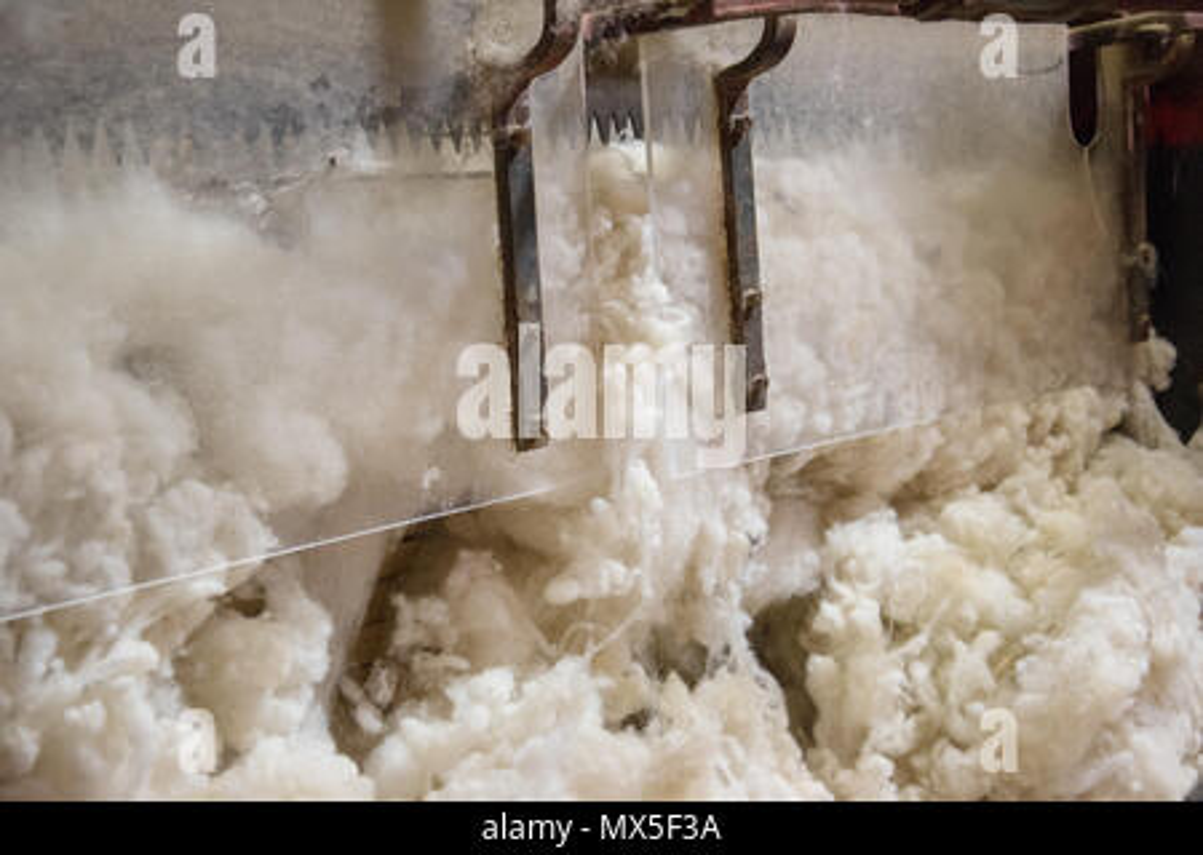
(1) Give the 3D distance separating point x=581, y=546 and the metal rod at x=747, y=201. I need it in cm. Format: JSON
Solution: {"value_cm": 37}
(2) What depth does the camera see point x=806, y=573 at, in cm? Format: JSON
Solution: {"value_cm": 202}
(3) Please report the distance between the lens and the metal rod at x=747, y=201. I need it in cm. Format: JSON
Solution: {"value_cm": 187}
